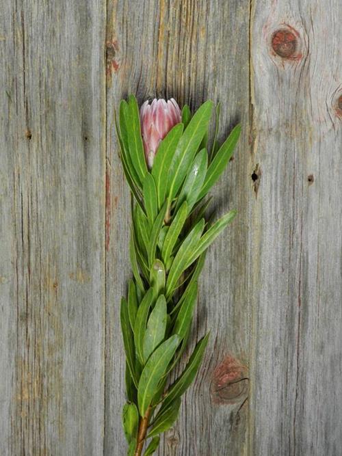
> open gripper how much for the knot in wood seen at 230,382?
Approx. 0.040 m.
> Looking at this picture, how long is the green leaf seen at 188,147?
Approx. 0.106 m.
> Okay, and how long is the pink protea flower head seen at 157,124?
Approx. 0.070 m.
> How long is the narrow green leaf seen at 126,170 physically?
Approx. 0.096 m.
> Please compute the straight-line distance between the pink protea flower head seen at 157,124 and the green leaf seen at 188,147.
Approx. 0.038 m.
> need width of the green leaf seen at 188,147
Approx. 0.019 m.
